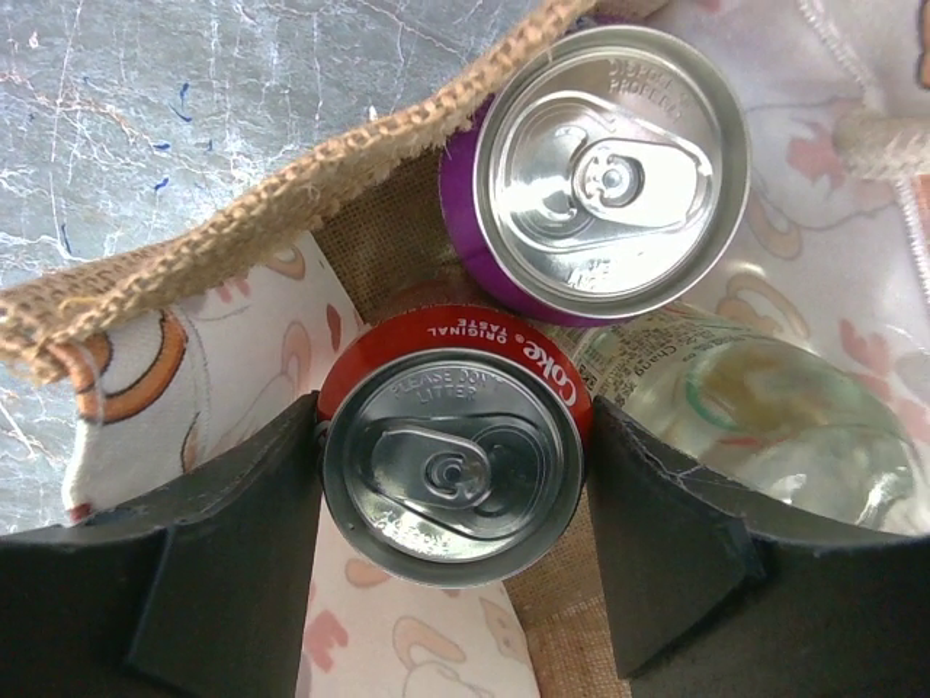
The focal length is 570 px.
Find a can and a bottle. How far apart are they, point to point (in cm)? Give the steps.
Can: at (596, 185), depth ≈ 10.8 cm
Bottle: at (757, 407), depth ≈ 11.2 cm
Gap across the image ≈ 5.4 cm
Depth gap = 11.2 - 10.8 = 0.4 cm
Distance = √(gap across the image² + depth gap²) = √(5.4² + 0.4²) = 5.4 cm
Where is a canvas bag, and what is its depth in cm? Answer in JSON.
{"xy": [55, 311], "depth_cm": 6.9}
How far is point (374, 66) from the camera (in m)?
0.20
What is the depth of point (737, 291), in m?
0.17
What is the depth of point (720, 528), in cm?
7.1
